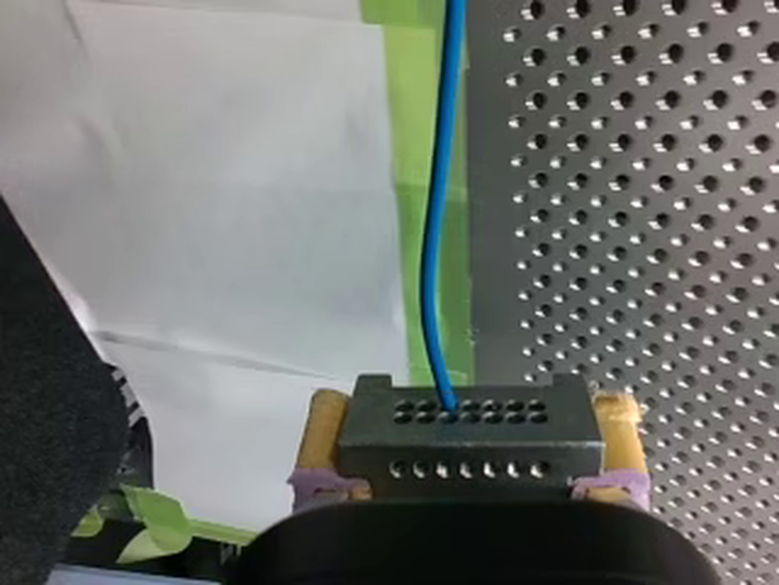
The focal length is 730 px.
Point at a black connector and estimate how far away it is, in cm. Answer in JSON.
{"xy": [468, 444], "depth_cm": 11.3}
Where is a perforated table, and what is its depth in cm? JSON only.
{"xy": [733, 244], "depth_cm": 36.1}
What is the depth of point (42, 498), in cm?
55.9
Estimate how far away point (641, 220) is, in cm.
36.8
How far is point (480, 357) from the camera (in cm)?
45.1
